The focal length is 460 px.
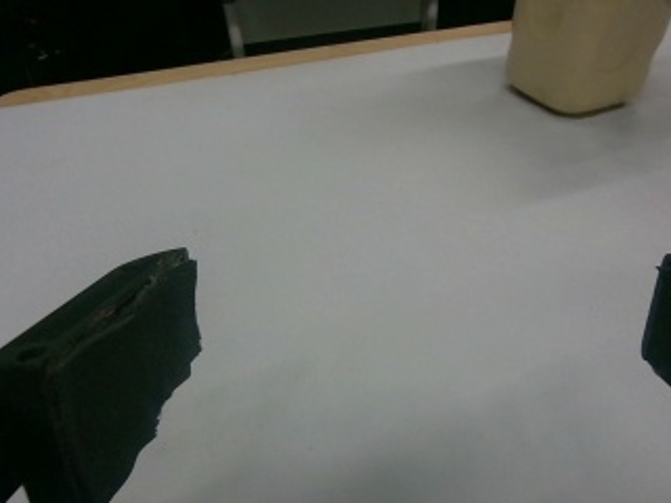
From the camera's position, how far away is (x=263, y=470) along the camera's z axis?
146 millimetres

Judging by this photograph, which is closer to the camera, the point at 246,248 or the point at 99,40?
the point at 246,248

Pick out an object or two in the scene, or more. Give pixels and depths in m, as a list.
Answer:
- tan block (583, 53): 0.280 m

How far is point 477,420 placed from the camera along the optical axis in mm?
152

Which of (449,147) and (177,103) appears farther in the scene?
(177,103)

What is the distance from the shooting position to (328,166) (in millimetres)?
279

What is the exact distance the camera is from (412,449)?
5.75 inches

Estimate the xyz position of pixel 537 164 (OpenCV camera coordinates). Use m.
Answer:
(0.124, -0.053, 0.268)

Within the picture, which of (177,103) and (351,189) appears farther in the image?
(177,103)

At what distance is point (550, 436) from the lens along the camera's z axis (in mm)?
145

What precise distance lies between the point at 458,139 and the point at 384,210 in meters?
0.094

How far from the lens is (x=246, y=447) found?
0.498 ft

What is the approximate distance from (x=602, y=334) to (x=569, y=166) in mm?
130

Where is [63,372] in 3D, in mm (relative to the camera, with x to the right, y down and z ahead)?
(-33, 15, 59)

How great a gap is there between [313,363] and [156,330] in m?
0.104

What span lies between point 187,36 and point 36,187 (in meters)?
1.496

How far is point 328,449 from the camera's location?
0.149 meters

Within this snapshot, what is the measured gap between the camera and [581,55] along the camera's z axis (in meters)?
0.281
